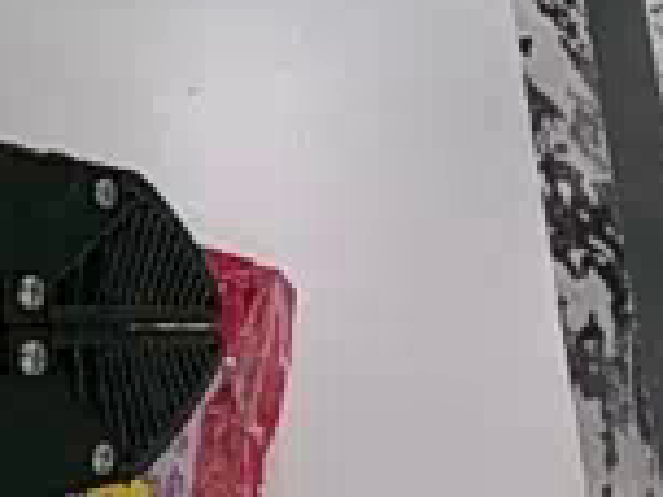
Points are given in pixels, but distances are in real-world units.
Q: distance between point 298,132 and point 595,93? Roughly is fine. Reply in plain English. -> distance from point 298,132 to point 595,93 is roughly 1957 millimeters
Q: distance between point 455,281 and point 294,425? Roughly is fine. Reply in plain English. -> distance from point 455,281 to point 294,425 is roughly 112 millimeters
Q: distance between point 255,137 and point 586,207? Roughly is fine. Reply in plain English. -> distance from point 255,137 to point 586,207 is roughly 1742 millimeters
